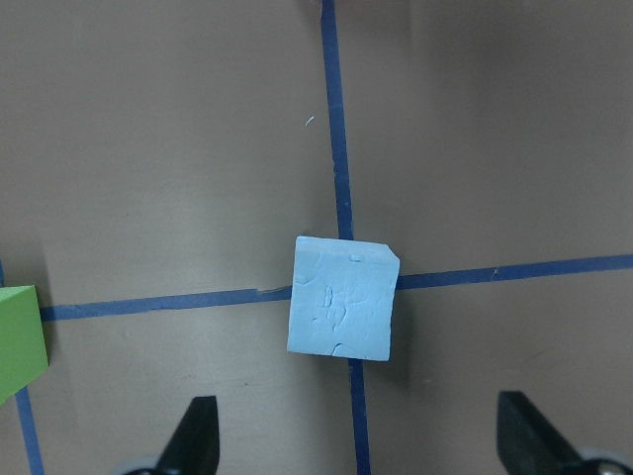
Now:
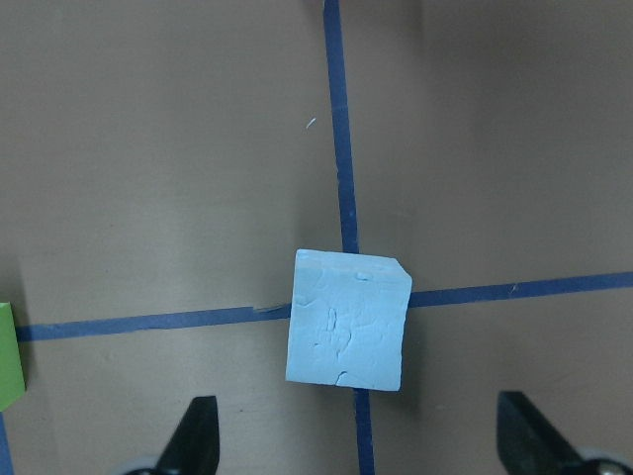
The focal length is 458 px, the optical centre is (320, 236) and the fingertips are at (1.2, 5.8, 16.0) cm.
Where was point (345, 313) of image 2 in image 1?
[340, 291]
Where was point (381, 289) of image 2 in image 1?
[372, 269]
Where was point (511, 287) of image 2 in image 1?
[493, 271]
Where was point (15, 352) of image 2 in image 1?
[39, 331]
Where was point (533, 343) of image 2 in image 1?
[514, 322]
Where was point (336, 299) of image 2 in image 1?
[332, 278]
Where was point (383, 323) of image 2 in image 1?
[374, 299]
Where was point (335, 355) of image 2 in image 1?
[331, 329]
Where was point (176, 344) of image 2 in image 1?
[187, 323]
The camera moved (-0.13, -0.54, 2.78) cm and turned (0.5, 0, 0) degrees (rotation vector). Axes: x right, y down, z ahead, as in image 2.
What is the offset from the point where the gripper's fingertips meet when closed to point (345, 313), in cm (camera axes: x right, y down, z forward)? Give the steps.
Same point in image 1: (340, 291)
Lens distortion: small
With the camera's turn undone = (340, 291) rotated by (-0.5, 0, 0) degrees = (340, 295)
Parallax in y = 295 − 313 = -18 px
Pixels from centre = 295 − 236 = 59 px
Depth = (focal length × move down − pixels from centre × move ahead) / parallax = (458 × (-0.54) − 59 × 2.78) / (-18) = (-247.32 − 164.02) / (-18) = -411.34 / (-18) = 22.9 cm
Right of the camera = (x − centre x) × depth / focal length = (345 − 320) × 22.9 / 458 = 1.2 cm
Down from the camera = (y − centre y) × depth / focal length = (313 − 236) × 22.9 / 458 = 3.9 cm
Offset = (right, down, depth) − fingertips = (1.2, 3.9, 22.9) − (1.2, 5.8, 16.0) = (0.0, -1.9, 6.9) cm
Between the fingers? no
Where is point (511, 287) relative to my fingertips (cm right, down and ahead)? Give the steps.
Same point in image 1: (493, 271)
Lens distortion: small
With the camera's turn undone = (493, 271) rotated by (-0.5, 0, 0) degrees = (493, 275)
Parallax in x = 493 − 511 = -18 px
Pixels from centre = 493 − 320 = 173 px
Depth = (focal length × move right − pixels from centre × move ahead) / parallax = (458 × (-0.13) − 173 × 2.78) / (-18) = (-59.54 − 480.94) / (-18) = -540.48 / (-18) = 30.0 cm
Right of the camera = (x − centre x) × depth / focal length = (511 − 320) × 30.0 / 458 = 12.5 cm
Down from the camera = (y − centre y) × depth / focal length = (287 − 236) × 30.0 / 458 = 3.3 cm
Offset = (right, down, depth) − fingertips = (12.5, 3.3, 30.0) − (1.2, 5.8, 16.0) = (11.3, -2.5, 14.0) cm
Between the fingers? no
